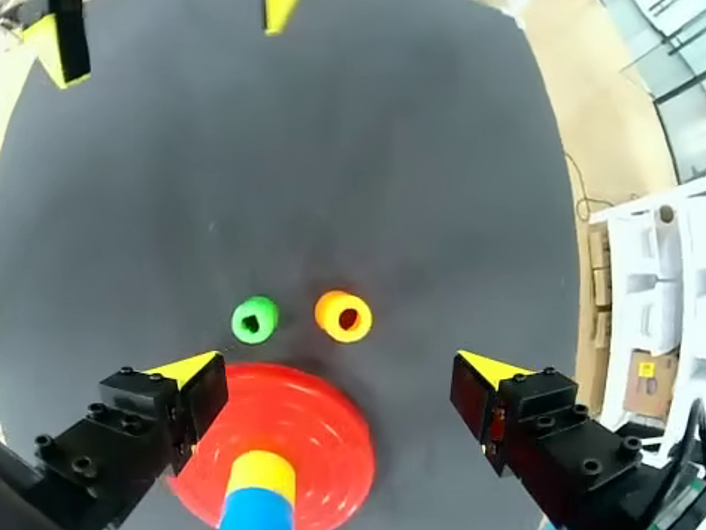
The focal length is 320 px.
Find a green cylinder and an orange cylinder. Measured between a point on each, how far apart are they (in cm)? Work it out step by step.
Green cylinder: pixel (257, 315), depth ≈ 17.3 cm
Orange cylinder: pixel (344, 315), depth ≈ 19.0 cm
Gap in the image plane ≈ 4.9 cm
Depth gap = 19.0 − 17.3 = 1.7 cm
Total distance = √(gap in the image plane² + depth gap²) = √(4.9² + 1.7²) = 5.2 cm
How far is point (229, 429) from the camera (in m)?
0.185
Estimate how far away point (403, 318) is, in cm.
23.8
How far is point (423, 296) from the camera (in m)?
0.243
